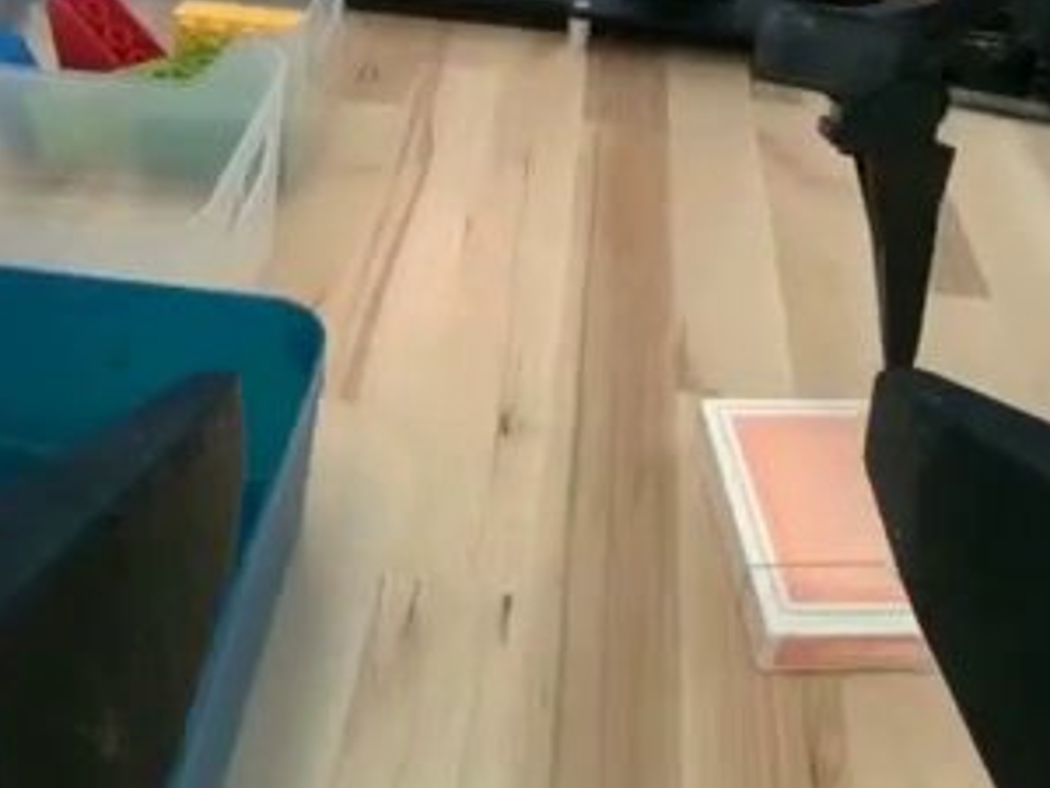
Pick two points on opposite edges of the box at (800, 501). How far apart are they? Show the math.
True span ≈ 8.8 cm
Edges: (775, 401), (844, 669)
Span in the image = √((844 − 775)² + (669 − 401)²) = 277 px
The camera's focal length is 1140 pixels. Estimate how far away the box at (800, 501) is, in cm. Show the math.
Depth = focal length × true span / span in the image = 1140 × 8.8 / 277 = 36.2 cm
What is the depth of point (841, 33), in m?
0.278
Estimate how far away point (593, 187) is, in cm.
51.7
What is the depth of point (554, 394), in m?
0.404
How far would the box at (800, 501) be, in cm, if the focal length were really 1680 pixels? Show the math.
Depth = focal length × true span / span in the image = 1680 × 8.8 / 277 = 53.4 cm
